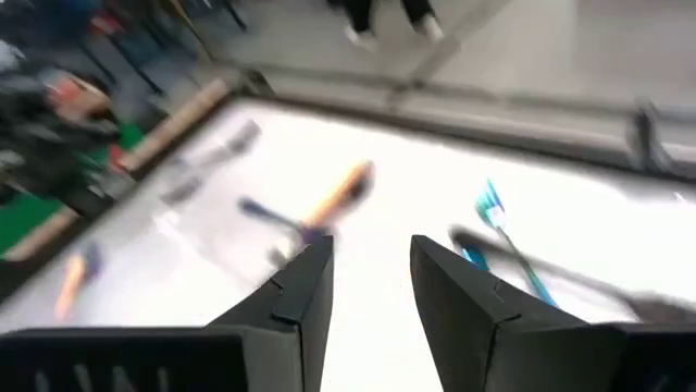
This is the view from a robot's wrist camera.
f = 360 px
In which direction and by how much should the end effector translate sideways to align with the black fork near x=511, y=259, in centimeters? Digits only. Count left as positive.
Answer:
-13.2
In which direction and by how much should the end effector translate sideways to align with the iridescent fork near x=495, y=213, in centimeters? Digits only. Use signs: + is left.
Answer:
-13.3
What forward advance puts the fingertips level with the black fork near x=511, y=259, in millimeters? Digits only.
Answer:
172
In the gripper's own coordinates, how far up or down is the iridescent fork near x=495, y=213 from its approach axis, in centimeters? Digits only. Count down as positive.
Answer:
8.1
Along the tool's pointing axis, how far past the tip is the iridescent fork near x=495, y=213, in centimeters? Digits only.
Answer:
22.0
